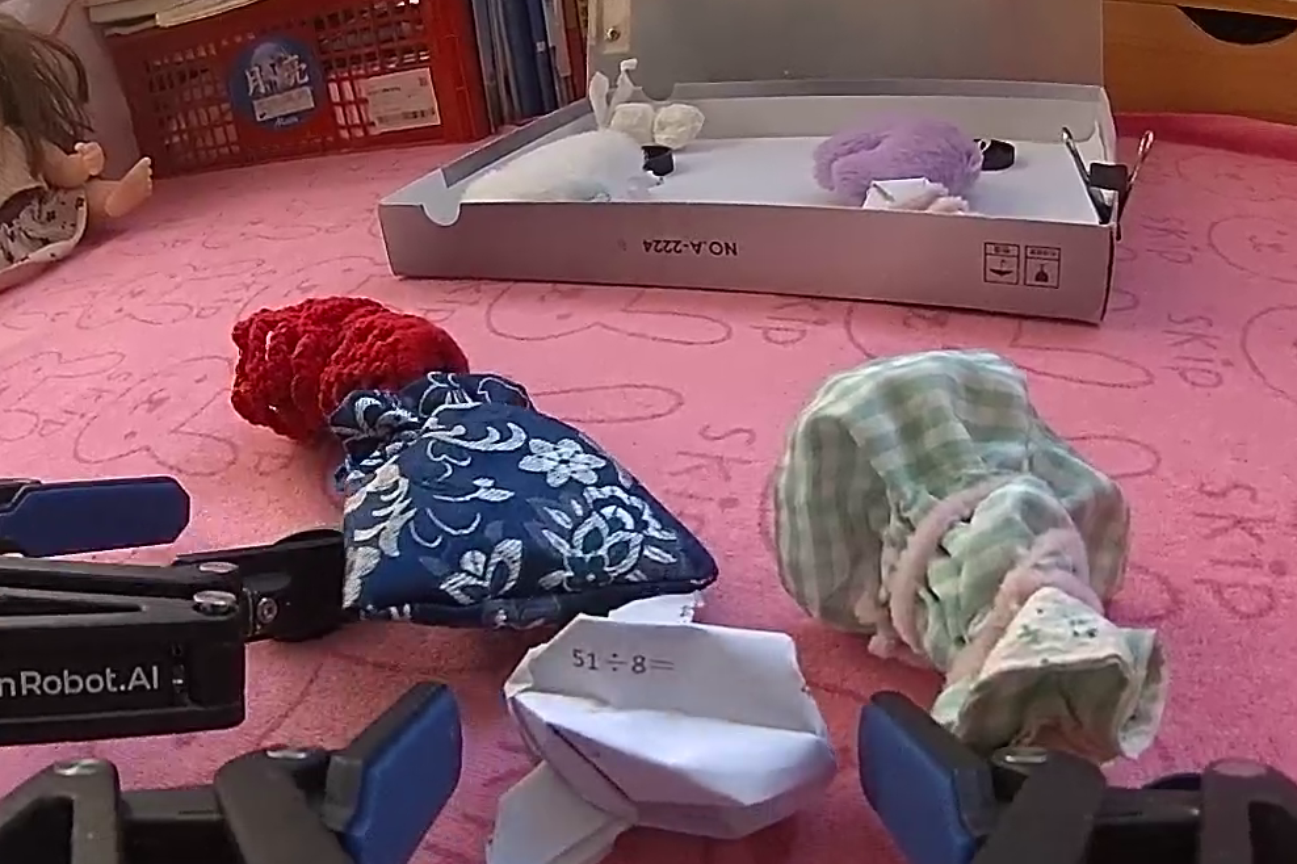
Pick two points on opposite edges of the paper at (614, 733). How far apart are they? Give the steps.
Physical span ≈ 3.3 cm
Opposite edges: (566, 627), (658, 827)
Apparent span = √((658 − 566)² + (827 − 627)²) = 220 px
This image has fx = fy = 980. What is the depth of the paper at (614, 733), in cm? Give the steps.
Distance from the camera = focal length × physical span ÷ apparent span = 980 × 3.3 ÷ 220 = 14.7 cm
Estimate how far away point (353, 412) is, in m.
0.234
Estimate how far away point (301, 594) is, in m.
0.207
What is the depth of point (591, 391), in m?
0.306
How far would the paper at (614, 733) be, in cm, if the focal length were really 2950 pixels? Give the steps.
Distance from the camera = focal length × physical span ÷ apparent span = 2950 × 3.3 ÷ 220 = 44.2 cm
